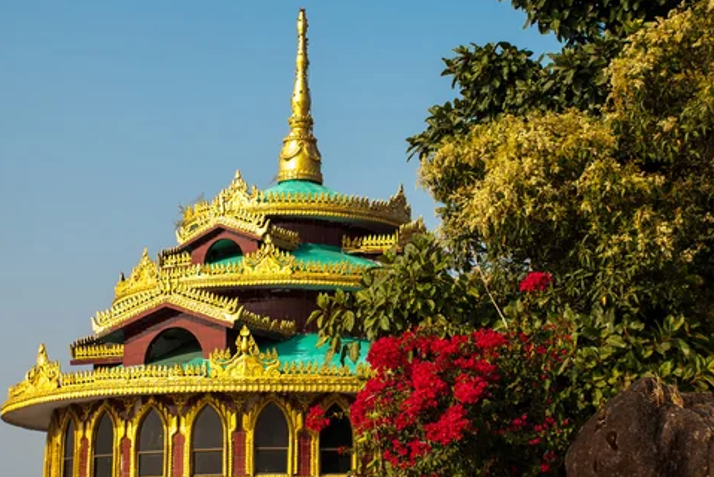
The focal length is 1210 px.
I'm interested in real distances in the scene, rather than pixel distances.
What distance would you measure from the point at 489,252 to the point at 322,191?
1472 cm

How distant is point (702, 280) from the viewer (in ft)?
65.4

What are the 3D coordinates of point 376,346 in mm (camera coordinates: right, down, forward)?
(299, 1669, 18667)

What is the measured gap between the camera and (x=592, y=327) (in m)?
19.0

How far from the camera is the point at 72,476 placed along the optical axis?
30.9 metres

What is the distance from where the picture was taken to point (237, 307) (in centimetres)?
2954

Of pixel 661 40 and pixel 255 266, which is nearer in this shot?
pixel 661 40

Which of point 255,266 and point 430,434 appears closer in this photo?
point 430,434

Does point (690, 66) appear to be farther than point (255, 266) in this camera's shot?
No

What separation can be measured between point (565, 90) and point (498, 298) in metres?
4.51

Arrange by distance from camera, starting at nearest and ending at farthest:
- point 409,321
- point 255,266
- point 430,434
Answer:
point 430,434 → point 409,321 → point 255,266

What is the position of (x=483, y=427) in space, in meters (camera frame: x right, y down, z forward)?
(1.88, 2.80, 17.92)

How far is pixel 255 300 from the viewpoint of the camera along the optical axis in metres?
31.9

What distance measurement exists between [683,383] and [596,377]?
1291 mm

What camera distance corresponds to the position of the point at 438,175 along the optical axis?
22.5 metres

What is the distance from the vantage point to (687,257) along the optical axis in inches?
754

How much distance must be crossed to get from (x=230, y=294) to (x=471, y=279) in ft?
39.1

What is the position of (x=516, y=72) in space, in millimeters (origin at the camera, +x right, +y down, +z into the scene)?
(3182, -3315, 24153)

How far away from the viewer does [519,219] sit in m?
19.8

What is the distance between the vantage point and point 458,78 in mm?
24428

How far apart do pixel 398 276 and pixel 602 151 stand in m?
3.98

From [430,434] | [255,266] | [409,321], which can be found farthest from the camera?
[255,266]

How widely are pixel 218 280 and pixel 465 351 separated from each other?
14.3m
